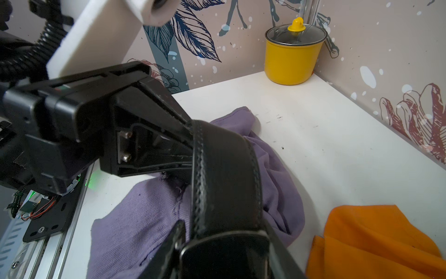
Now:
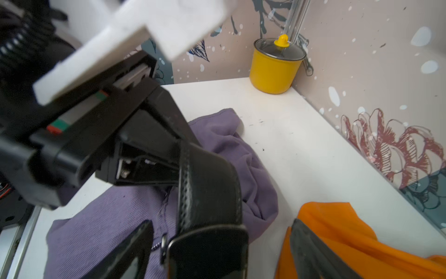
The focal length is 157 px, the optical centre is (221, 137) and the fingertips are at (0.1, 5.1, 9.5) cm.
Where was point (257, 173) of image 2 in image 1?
[277, 176]
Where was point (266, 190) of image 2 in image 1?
[289, 195]
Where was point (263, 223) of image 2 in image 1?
[288, 238]
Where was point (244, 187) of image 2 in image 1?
[264, 193]
